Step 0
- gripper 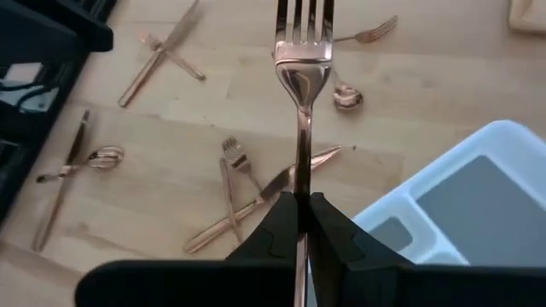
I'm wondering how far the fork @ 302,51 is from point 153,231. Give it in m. 0.340m
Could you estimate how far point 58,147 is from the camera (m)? 0.455m
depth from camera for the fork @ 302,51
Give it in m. 0.107m
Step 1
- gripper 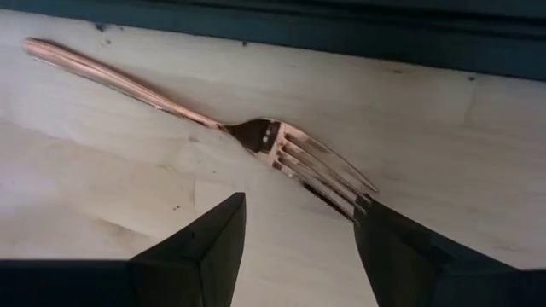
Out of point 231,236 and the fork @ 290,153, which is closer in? point 231,236
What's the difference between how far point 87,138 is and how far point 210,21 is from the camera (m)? 0.060m
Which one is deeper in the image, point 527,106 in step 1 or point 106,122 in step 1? point 106,122 in step 1
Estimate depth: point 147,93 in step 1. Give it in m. 0.131m
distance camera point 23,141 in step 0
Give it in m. 0.446m
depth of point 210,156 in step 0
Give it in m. 0.383m
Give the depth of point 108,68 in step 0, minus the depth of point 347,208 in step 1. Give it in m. 0.376m
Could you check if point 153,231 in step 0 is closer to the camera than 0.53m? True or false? true
